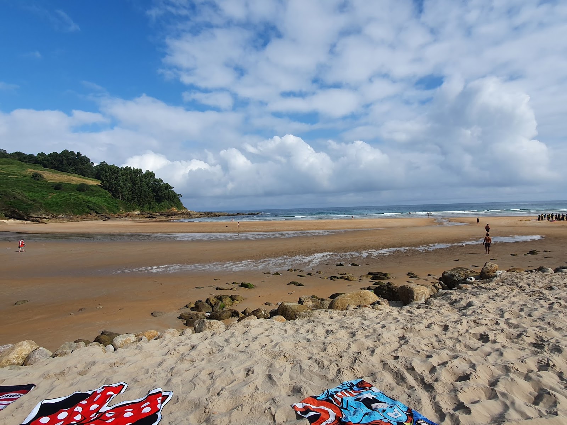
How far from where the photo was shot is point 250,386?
3.72m

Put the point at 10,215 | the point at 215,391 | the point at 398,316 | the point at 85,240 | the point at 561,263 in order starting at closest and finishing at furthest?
the point at 215,391 < the point at 398,316 < the point at 561,263 < the point at 85,240 < the point at 10,215

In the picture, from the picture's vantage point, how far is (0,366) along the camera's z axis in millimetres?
4727

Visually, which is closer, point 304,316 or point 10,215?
point 304,316

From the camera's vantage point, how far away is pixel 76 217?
206 feet

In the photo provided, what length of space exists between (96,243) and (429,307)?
25.0 metres

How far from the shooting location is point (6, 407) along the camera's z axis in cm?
351

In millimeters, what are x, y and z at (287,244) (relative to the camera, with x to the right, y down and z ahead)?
(278, 2399, 21953)

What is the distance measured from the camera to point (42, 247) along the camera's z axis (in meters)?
21.9

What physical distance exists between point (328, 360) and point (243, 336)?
1825 mm

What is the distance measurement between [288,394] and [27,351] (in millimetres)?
4858

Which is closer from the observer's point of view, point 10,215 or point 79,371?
point 79,371

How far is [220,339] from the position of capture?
5.40m

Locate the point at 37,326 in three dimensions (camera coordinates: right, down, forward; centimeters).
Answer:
(-614, 284, 732)

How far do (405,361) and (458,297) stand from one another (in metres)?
4.23

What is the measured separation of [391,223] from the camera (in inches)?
1682

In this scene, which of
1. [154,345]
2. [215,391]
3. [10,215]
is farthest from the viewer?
[10,215]

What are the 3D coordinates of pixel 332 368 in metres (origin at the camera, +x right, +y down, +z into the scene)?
(0.69, 2.20, 4.13)

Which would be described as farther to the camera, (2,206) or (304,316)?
(2,206)

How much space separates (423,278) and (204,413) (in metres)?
10.2

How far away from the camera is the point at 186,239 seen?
2709 centimetres

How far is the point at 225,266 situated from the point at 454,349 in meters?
11.3

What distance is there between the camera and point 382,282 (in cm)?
1035
